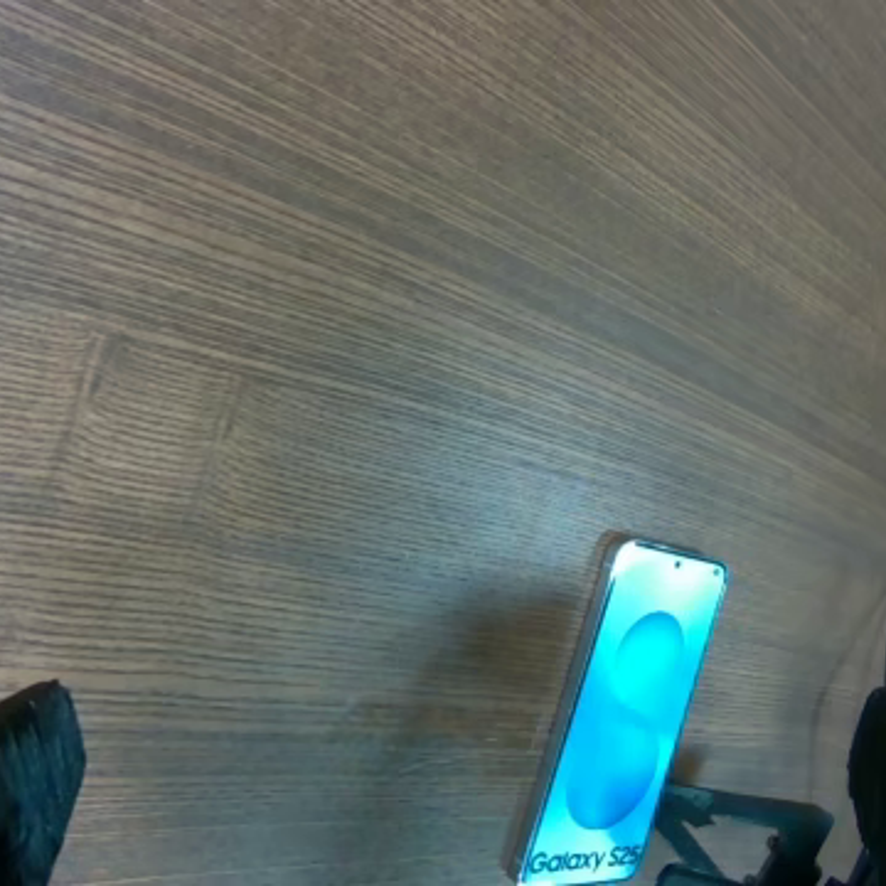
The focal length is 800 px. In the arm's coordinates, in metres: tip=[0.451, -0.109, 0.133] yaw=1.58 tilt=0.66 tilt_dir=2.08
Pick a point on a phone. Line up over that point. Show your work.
Phone: pixel (584, 828)
Spot straight below the gripper: (166, 496)
Offset right in the image ≈ 0.156 m
Offset up in the image ≈ -0.155 m
Image right, in the arm's axes = (cos(yaw), sin(yaw)) = (cos(1.58), sin(1.58)) = (-0.009, 1.000)
Image up, in the arm's axes = (-sin(yaw), cos(yaw)) = (-1.000, -0.009)
Move = offset right × image right + offset up × image up = 0.156 × (-0.009, 1.000) + (-0.155) × (-1.000, -0.009) = (0.154, 0.157) m
Target = tip + move = (0.451, -0.109) + (0.154, 0.157) = (0.605, 0.048) m
Length of the move = √(0.154² + 0.157²) = 0.220 m
Already lined up (within 0.02 m)? 0.220 ≥ 0.02, so no
